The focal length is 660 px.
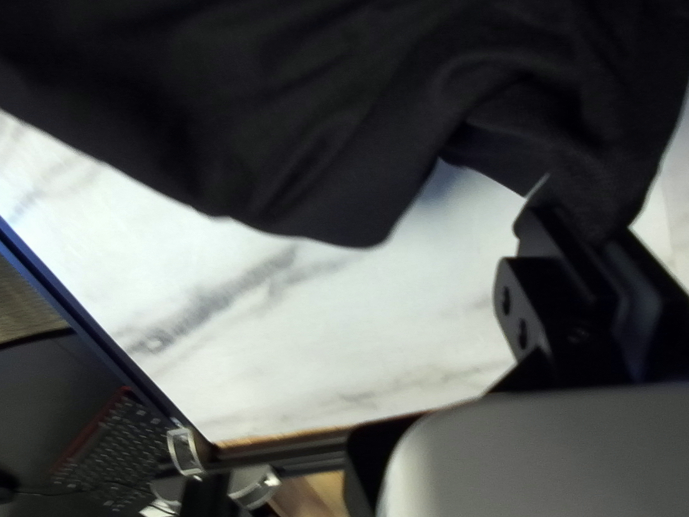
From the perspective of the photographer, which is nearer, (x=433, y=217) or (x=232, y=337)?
(x=433, y=217)

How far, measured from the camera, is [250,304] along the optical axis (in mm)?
376

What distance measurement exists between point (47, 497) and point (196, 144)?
3.025 feet

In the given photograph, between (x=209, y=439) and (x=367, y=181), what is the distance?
0.31m

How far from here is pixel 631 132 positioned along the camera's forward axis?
16.5cm

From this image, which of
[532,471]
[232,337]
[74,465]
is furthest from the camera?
[74,465]

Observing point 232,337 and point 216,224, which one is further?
point 232,337

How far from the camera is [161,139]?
253mm

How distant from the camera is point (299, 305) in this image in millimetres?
374

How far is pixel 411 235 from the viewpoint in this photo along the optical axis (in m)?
0.33

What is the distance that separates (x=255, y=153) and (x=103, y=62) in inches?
2.60

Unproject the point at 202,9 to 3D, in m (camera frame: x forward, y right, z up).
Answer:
(0.232, -0.051, 0.090)

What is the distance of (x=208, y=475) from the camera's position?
1.578 feet

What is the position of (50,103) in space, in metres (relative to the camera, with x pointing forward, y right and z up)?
(0.238, -0.110, 0.058)

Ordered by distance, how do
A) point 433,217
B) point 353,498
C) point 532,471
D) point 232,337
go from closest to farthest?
point 532,471
point 353,498
point 433,217
point 232,337

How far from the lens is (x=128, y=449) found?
863mm

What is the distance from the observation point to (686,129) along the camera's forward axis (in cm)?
28.4

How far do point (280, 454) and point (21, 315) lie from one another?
1.40 m

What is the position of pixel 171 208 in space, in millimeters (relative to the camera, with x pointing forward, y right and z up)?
(329, -88, 25)

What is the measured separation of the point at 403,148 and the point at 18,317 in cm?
167.6

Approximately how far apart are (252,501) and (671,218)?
0.33m

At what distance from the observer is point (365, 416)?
446 millimetres
